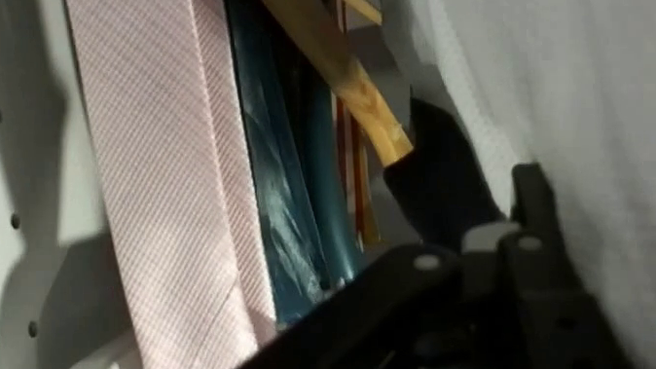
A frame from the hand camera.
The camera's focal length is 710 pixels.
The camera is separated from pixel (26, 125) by 24.1cm.
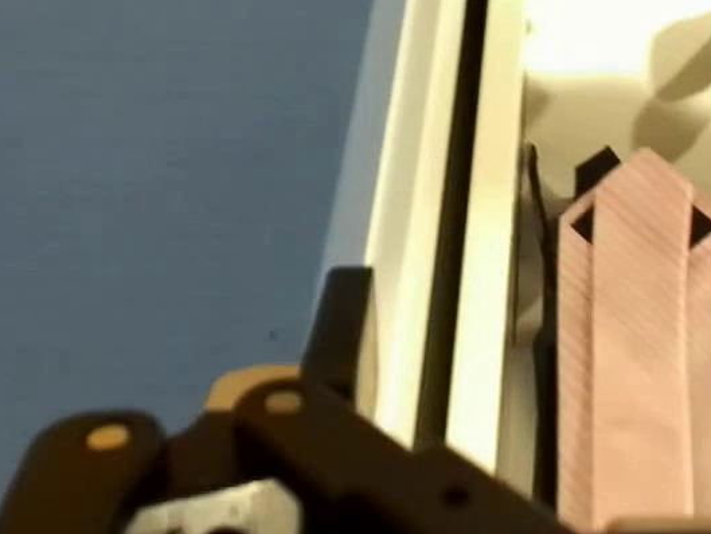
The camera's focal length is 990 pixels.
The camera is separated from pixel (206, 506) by 11.6cm.
